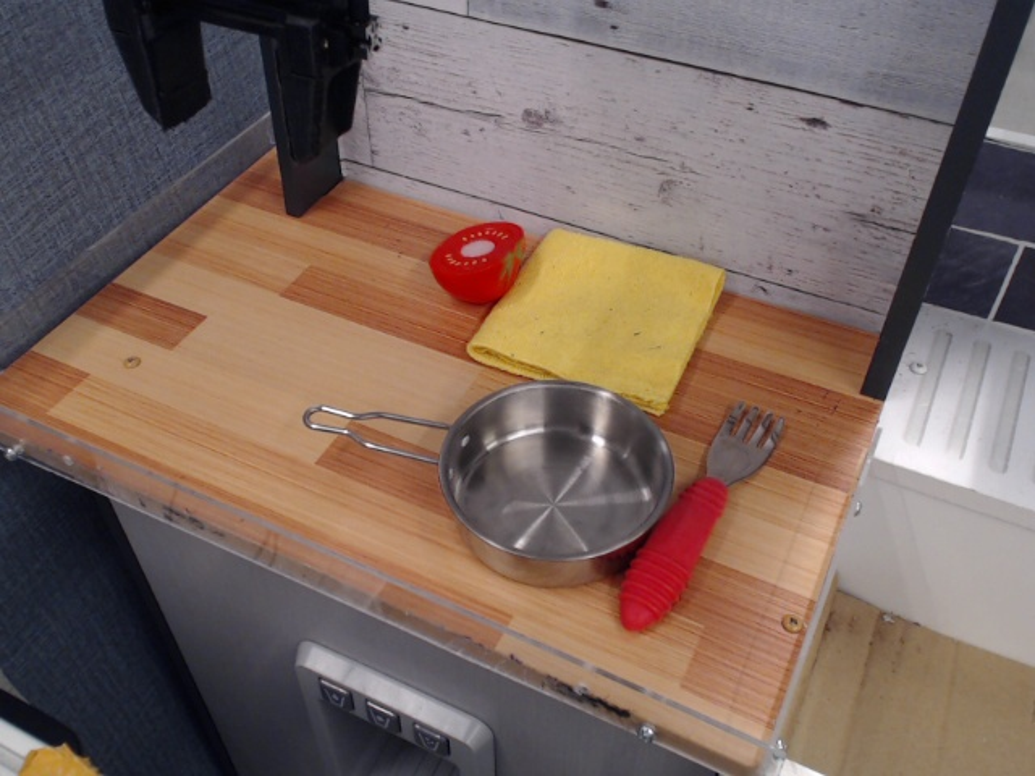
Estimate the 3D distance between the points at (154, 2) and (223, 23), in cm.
2.6
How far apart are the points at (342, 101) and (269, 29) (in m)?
0.03
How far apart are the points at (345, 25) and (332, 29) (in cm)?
0.5
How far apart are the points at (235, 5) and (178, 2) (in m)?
0.02
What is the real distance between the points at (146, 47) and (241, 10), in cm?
3.8
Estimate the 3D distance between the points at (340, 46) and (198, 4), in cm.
5.0
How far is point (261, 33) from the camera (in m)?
0.30
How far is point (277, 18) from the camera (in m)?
0.30
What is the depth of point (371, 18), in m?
0.29
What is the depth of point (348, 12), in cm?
28.8
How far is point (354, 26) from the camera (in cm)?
28.8
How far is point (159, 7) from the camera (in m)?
0.31
